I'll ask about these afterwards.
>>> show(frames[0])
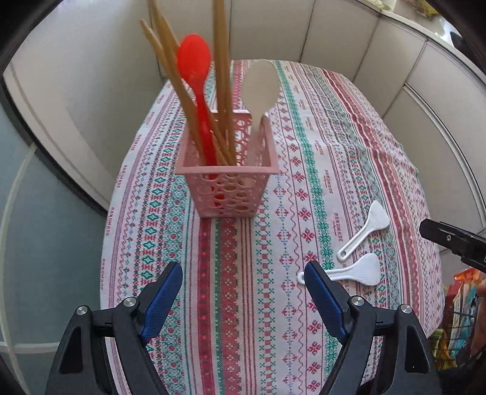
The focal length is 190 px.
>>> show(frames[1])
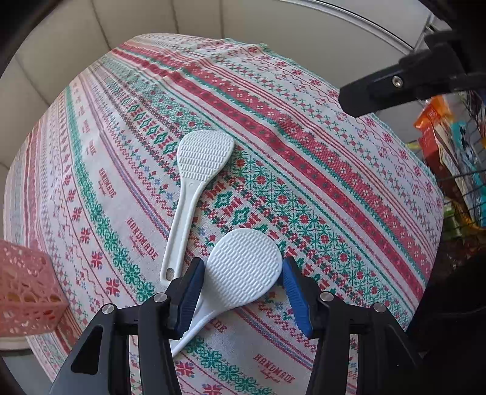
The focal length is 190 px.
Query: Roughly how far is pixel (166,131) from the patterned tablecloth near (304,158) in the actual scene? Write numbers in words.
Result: one hundred thirty-three millimetres
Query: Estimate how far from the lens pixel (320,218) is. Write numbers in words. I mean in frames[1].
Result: one hundred thirty-seven millimetres
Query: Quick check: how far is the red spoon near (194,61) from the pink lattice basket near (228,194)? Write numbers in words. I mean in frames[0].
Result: one hundred twenty millimetres
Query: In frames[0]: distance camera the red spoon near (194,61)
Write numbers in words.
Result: one hundred one millimetres
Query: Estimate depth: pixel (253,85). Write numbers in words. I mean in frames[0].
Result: one hundred thirty-two millimetres
